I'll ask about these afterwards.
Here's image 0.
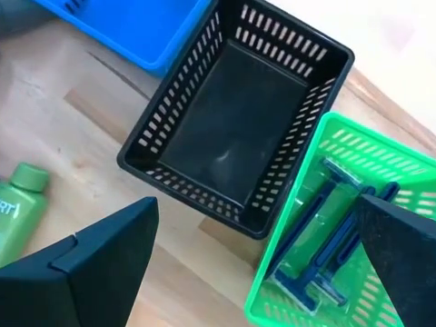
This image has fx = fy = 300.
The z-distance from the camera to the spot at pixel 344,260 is 0.237 m.
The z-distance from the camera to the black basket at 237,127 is 0.253 m.
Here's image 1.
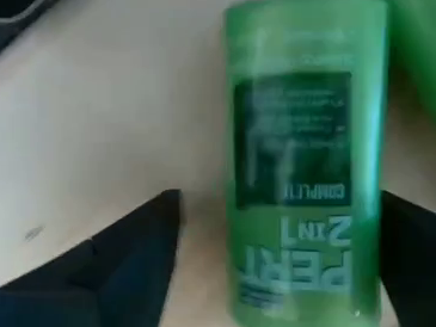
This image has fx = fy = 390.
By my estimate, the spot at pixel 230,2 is 0.101 m from the camera.
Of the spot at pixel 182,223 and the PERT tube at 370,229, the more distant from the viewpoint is the spot at pixel 182,223.
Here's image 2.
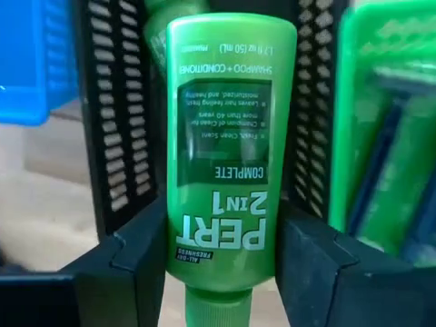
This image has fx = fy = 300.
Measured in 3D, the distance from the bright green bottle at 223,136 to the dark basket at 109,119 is 0.092 m.
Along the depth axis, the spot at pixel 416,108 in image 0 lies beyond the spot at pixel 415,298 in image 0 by 0.188 m.
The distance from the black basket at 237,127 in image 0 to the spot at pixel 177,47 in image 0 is 0.082 m.
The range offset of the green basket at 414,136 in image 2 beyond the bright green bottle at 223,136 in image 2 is 0.091 m.
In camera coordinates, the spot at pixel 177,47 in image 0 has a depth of 0.206 m.
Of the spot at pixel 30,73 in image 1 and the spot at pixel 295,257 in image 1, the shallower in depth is the spot at pixel 295,257 in image 1.
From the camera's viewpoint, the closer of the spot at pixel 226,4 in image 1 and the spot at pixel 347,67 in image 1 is the spot at pixel 347,67 in image 1.
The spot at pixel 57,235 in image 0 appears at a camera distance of 0.240 m.
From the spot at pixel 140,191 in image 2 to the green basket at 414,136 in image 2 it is 0.155 m.
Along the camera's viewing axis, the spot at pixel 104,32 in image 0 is 0.254 m out.
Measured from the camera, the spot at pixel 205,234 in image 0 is 0.244 m away.
